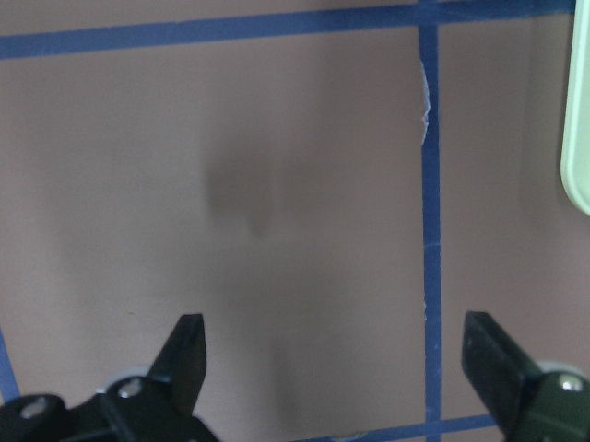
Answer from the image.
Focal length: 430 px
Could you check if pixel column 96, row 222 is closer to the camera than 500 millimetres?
yes
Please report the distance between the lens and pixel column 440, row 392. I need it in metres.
That's 0.263 metres.
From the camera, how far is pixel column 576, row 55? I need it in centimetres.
That's 21.5 centimetres.
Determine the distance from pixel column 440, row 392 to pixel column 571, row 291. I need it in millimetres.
Looks like 98 millimetres.
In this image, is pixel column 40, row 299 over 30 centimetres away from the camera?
no
